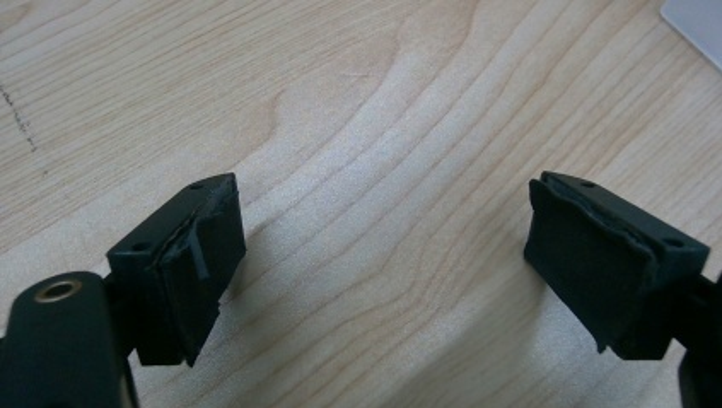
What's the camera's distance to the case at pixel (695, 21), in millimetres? 137 millimetres
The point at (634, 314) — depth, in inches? 2.4 inches
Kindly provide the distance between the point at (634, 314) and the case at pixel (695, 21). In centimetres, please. 13.9 centimetres
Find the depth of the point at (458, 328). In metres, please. 0.092 metres
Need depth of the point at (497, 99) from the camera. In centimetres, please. 12.1 centimetres
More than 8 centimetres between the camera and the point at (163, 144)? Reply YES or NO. YES
